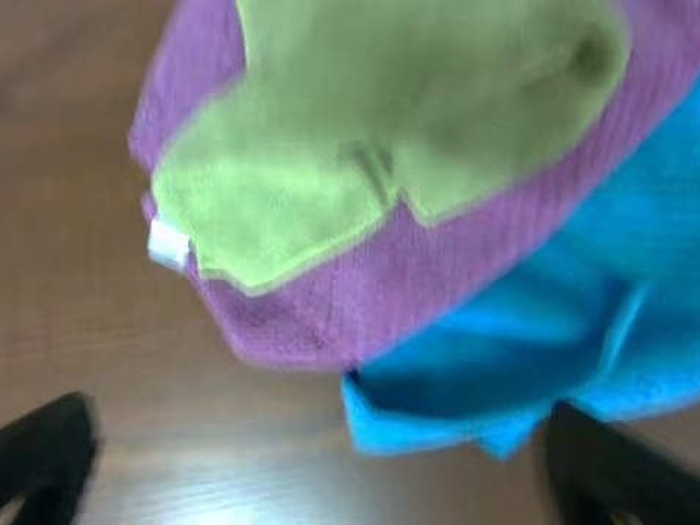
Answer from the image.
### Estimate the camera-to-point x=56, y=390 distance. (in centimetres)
26.8

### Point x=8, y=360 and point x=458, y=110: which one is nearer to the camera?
point x=458, y=110

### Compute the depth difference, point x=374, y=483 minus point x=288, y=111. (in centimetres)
4.0

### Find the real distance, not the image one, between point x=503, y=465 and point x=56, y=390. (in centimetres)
25.8

